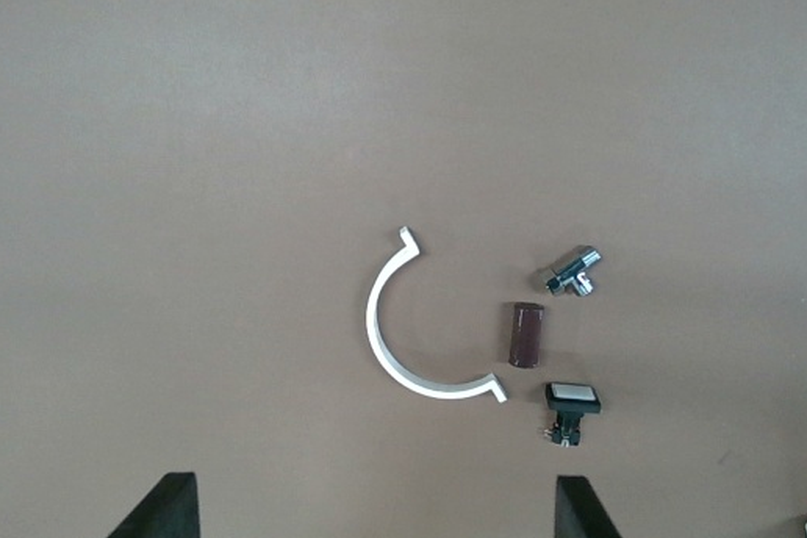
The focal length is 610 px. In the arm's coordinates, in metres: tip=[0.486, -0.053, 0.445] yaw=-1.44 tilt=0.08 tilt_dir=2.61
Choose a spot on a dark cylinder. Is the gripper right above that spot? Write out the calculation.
Dark cylinder: at (526, 329)
Going straight down, the gripper lands at: (427, 273)
Error right in the image: about 0.096 m
Error up in the image: about -0.053 m
Image right, in the arm's axes = (cos(yaw), sin(yaw)) = (cos(-1.44), sin(-1.44)) = (0.130, -0.991)
Image up, in the arm's axes = (-sin(yaw), cos(yaw)) = (0.991, 0.130)
Move = error right * image right + error up * image up = 0.096 * (0.130, -0.991) + (-0.053) * (0.991, 0.130) = (-0.040, -0.102) m
Target = tip + move = (0.486, -0.053) + (-0.040, -0.102) = (0.446, -0.155) m
Distance to move = sqrt((-0.040)^2 + (-0.102)^2) = 0.110 m
Lined up (within 0.02 m)? 0.110 >= 0.02, so no
